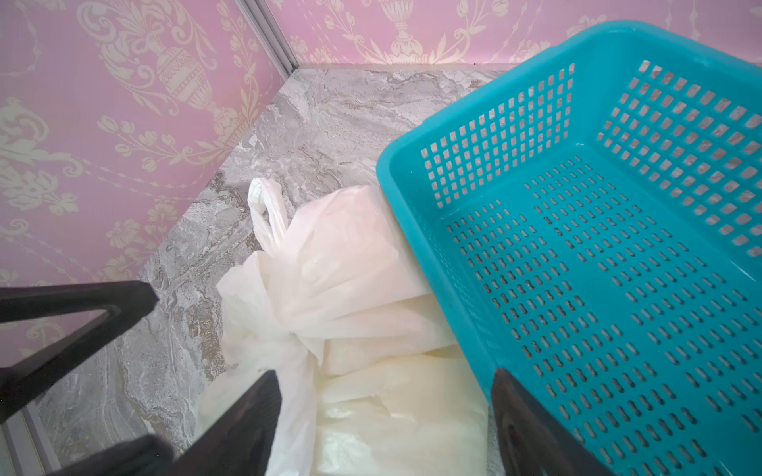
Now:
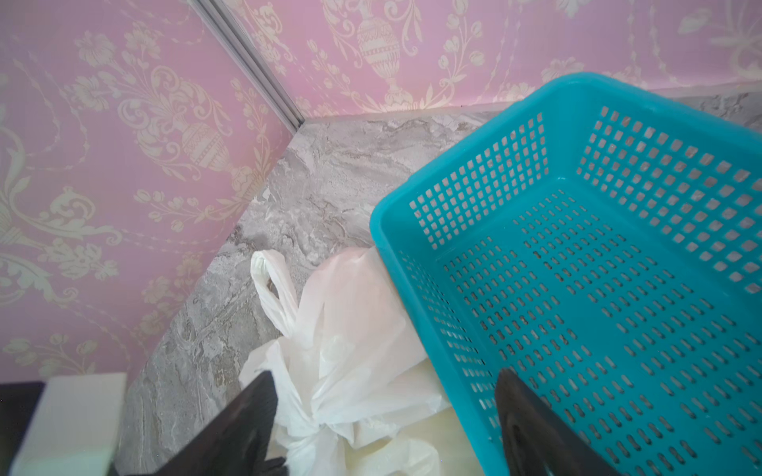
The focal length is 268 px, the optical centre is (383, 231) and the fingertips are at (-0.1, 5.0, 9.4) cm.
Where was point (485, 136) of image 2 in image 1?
[513, 82]
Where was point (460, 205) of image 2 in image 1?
[474, 161]
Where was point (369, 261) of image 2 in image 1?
[369, 193]
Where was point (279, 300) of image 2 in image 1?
[270, 224]
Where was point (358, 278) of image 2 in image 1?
[355, 205]
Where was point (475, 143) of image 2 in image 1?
[501, 89]
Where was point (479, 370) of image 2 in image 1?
[482, 318]
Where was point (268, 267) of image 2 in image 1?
[264, 194]
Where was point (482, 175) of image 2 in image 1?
[501, 129]
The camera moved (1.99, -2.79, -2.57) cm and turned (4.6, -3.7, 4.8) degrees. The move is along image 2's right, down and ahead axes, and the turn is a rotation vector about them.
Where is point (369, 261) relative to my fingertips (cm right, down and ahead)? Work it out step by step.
In image 1: (369, 193)
Lens distortion: small, but non-square pixels can throw off triangulation
Depth by eye ≈ 23.8 cm
Right of the camera ≈ -1.2 cm
Down from the camera ≈ 2.5 cm
Offset = (right, down, depth) - fingertips = (-1.2, 2.5, 23.8) - (-0.1, 5.0, 9.4) = (-1.1, -2.5, 14.4) cm
Is that point where the fingertips would close? no
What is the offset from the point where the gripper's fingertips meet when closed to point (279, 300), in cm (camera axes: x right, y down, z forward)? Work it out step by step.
In image 1: (270, 224)
Lens distortion: small, but non-square pixels can throw off triangulation
Depth by eye ≈ 24.2 cm
Right of the camera ≈ -9.4 cm
Down from the camera ≈ 5.8 cm
Offset = (right, down, depth) - fingertips = (-9.4, 5.8, 24.2) - (-0.1, 5.0, 9.4) = (-9.3, 0.8, 14.8) cm
Is that point where the fingertips would close? no
